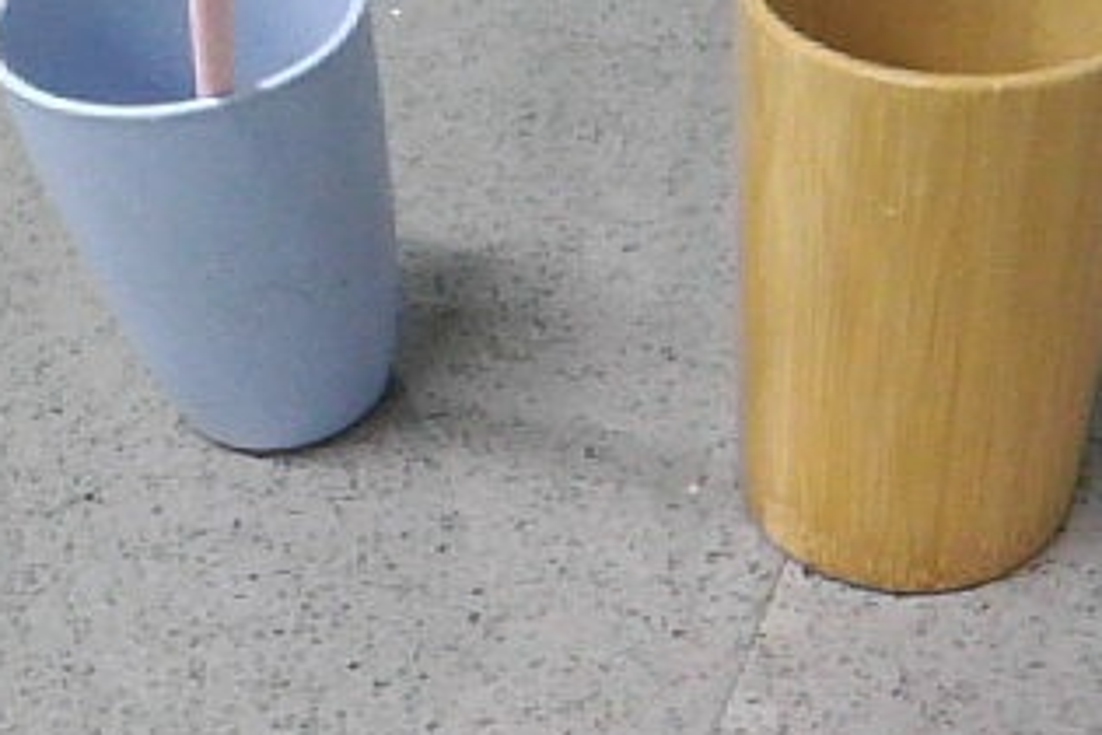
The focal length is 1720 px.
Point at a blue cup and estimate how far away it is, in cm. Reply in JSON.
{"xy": [229, 218], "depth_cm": 36.0}
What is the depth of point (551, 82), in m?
0.535
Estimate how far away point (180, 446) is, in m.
0.427
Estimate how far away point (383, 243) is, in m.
0.403
